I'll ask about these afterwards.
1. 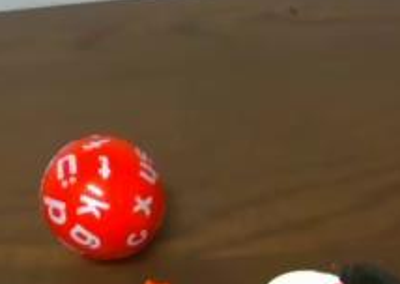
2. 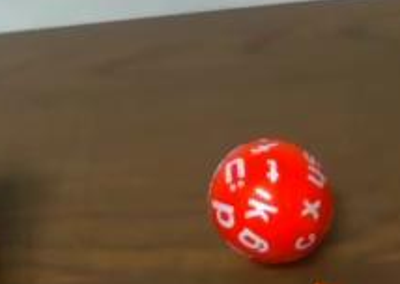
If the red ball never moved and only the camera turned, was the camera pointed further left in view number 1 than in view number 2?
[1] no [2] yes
1
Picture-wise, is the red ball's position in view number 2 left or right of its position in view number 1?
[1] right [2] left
1
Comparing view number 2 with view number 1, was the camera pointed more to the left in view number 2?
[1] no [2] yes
2
